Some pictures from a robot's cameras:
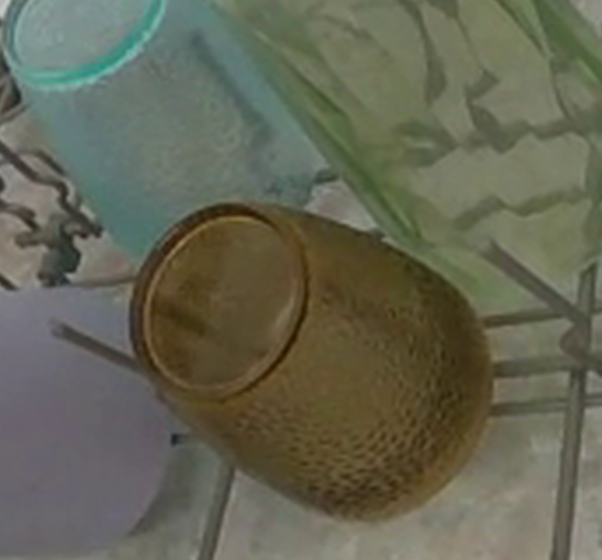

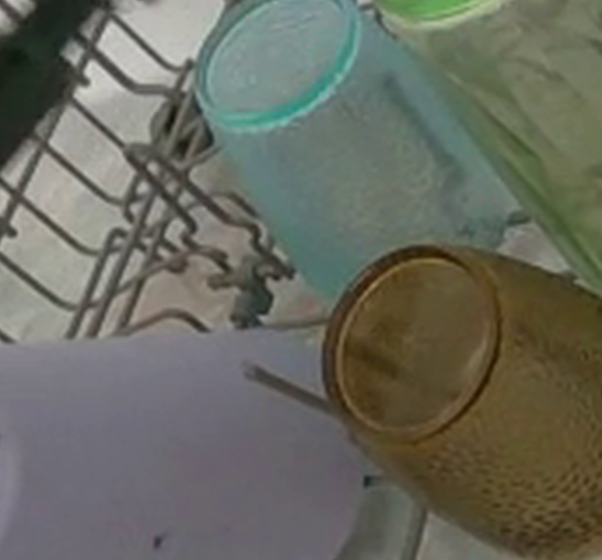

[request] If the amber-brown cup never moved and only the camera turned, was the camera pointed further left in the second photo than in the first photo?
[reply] yes
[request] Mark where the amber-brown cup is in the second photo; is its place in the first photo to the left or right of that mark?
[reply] left
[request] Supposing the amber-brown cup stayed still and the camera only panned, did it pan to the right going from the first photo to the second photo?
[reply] no
